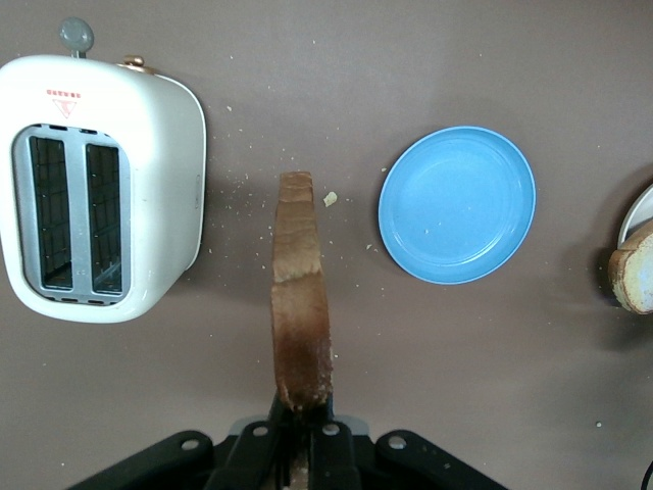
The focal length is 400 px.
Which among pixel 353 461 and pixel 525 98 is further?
pixel 525 98

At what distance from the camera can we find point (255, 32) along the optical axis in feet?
1.421

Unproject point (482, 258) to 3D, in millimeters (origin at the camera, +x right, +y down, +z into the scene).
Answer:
(201, 12, 522)

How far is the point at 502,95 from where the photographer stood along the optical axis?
47.2 cm

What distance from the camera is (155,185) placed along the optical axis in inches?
12.77

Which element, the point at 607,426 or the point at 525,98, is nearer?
the point at 525,98

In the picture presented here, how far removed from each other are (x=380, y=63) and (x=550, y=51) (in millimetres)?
203

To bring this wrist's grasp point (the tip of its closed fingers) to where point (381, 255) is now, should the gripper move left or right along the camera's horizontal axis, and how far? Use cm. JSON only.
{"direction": "right", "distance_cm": 7.8}

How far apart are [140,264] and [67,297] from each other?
0.074 metres

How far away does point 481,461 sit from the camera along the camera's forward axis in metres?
0.644

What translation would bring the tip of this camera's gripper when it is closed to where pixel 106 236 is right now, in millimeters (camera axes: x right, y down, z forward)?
(-199, -75, 204)

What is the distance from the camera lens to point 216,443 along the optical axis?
0.597 meters

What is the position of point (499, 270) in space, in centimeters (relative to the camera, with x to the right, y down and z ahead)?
(23.3, 2.8, 54.2)

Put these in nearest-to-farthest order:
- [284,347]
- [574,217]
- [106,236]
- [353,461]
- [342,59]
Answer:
[353,461] < [284,347] < [106,236] < [342,59] < [574,217]

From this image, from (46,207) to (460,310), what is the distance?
0.497 m

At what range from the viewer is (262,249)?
0.510m

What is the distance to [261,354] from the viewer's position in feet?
1.824

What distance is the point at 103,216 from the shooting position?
35.7cm

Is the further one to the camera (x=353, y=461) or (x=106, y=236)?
(x=106, y=236)

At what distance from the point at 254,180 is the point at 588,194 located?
43.5 cm

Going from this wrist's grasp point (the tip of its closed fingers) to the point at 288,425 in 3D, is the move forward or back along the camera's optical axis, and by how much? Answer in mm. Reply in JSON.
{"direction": "back", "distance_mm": 36}

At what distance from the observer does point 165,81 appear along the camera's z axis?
38.6 centimetres

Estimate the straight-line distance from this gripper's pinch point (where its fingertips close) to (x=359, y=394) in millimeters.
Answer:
454

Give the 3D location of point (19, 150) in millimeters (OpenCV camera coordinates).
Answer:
(-241, -77, 305)

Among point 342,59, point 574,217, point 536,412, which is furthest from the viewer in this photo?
point 536,412

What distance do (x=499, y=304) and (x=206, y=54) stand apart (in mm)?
494

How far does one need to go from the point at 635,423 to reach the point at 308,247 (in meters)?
0.758
